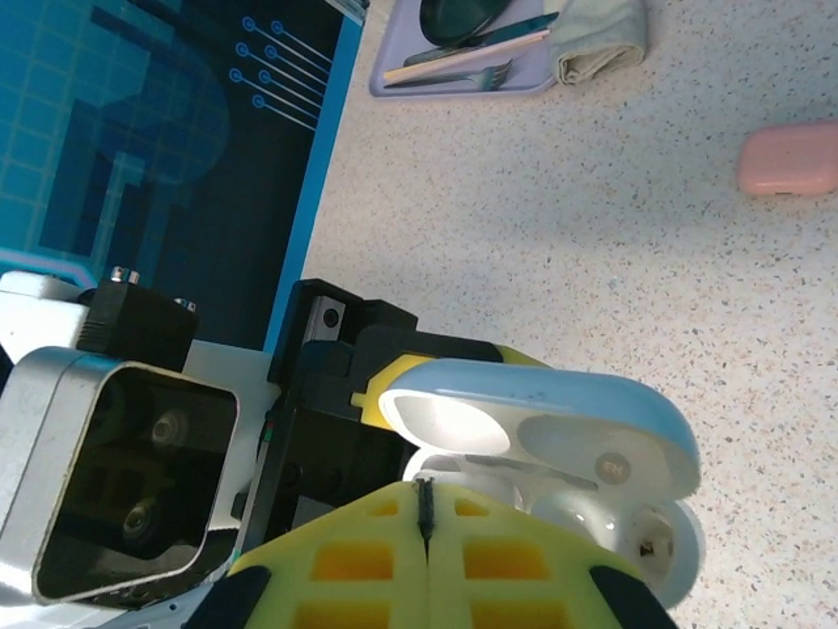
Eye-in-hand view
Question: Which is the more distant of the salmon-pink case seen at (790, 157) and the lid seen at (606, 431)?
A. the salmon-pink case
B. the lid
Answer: A. the salmon-pink case

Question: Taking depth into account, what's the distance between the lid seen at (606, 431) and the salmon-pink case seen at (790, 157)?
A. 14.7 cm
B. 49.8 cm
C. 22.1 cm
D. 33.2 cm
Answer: D. 33.2 cm

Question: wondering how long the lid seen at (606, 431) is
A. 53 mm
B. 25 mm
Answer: A. 53 mm

